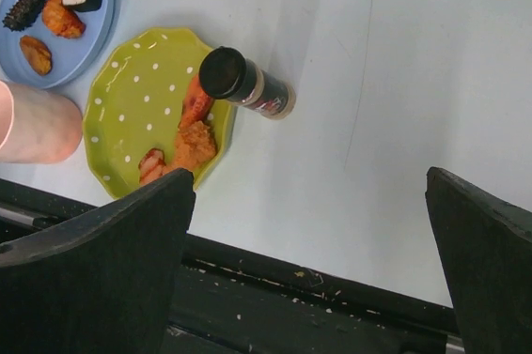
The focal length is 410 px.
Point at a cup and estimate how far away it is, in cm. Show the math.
Position in the image: (21, 123)
Edge pixels: (12, 162), (29, 87)
Span in the image = √((29 − 12)² + (162 − 87)²) = 77 px
Real span ≈ 8.2 cm
Distance = focal length × real span ÷ span in the image = 410 × 8.2 ÷ 77 = 43.7 cm
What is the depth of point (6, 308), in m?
0.058
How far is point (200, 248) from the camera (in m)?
0.414
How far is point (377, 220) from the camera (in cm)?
35.5
